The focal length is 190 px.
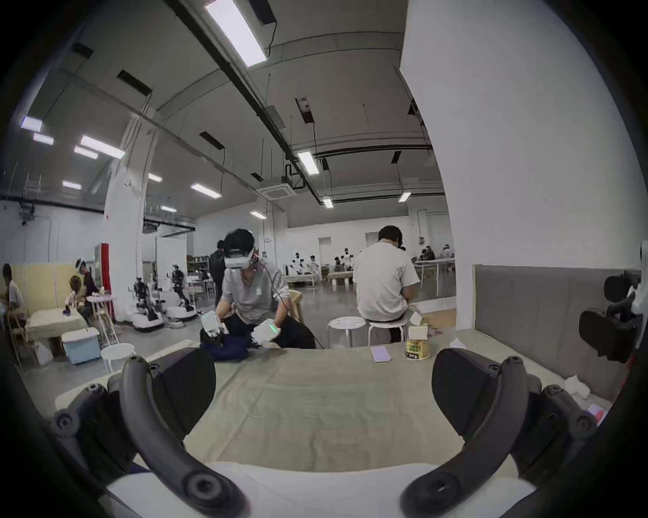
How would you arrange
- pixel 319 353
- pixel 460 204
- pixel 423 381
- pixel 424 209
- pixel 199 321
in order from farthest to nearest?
1. pixel 424 209
2. pixel 199 321
3. pixel 460 204
4. pixel 319 353
5. pixel 423 381

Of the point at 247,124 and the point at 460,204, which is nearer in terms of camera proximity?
the point at 460,204

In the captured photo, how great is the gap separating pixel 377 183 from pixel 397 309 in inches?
360.40

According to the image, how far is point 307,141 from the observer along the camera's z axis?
234.60 inches

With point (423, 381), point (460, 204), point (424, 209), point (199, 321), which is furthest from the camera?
point (424, 209)

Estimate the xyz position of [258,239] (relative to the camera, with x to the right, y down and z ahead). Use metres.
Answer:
(-3.270, -0.976, 9.157)

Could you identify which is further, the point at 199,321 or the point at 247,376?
the point at 199,321

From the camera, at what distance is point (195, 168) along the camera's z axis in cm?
595.7

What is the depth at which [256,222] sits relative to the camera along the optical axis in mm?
9202

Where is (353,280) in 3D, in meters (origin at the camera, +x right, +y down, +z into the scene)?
(0.233, 0.165, 1.502)

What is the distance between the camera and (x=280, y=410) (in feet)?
1.606

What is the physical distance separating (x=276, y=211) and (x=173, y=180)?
528.3cm

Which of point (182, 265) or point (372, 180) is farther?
point (372, 180)

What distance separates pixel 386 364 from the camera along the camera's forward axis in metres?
0.740

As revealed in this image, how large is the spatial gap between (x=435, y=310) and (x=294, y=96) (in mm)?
5845

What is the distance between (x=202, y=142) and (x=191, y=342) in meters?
6.726

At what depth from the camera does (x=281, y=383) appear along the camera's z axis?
65.9cm

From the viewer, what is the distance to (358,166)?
313.44 inches

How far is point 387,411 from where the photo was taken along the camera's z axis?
1.458 ft

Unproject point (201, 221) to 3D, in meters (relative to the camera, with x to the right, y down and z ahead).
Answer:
(-7.035, -2.203, 9.391)

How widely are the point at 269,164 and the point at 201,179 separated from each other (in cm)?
313.5

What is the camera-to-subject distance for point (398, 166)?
793.4 cm

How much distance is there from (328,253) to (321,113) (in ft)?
19.211
